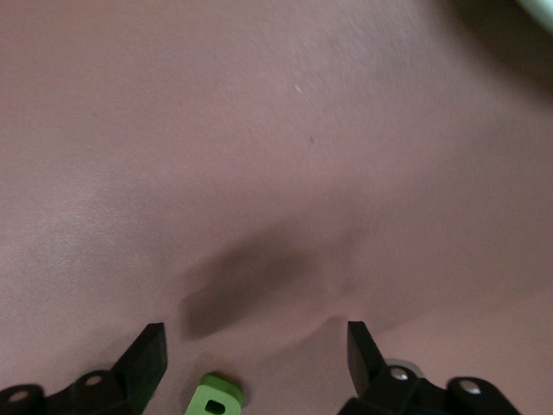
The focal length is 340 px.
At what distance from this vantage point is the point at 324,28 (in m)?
0.139

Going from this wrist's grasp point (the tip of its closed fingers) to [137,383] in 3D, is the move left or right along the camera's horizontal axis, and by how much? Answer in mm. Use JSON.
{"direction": "left", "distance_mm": 40}

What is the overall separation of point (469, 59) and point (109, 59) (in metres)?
0.152

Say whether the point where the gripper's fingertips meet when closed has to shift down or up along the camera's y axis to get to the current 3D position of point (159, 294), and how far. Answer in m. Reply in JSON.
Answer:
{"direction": "up", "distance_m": 0.019}

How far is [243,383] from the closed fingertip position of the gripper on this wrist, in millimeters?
29

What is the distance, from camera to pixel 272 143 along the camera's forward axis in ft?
0.481

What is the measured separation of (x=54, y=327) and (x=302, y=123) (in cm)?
15.4

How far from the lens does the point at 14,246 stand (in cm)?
15.5

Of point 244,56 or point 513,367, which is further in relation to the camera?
point 513,367

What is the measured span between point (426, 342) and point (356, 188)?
0.283ft

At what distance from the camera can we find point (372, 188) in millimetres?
150

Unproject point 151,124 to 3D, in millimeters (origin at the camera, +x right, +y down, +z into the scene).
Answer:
(-55, -37, 145)

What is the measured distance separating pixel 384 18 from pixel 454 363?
16.6 centimetres

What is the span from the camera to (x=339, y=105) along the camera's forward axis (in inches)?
5.66

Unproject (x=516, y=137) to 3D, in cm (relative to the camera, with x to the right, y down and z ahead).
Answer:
(10.5, -3.2, 14.6)

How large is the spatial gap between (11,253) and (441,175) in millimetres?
202

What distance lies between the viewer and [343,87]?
143 mm

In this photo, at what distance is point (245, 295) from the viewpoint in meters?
0.159

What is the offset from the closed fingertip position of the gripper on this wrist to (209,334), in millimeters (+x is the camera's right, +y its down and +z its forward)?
(-23, 1, -1)

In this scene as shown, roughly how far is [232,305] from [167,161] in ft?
0.241

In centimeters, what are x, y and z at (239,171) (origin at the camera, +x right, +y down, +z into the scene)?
(-1.7, -1.7, 14.9)

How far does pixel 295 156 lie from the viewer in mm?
147

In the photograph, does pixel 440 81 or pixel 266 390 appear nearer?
pixel 440 81

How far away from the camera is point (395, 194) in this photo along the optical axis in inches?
5.94
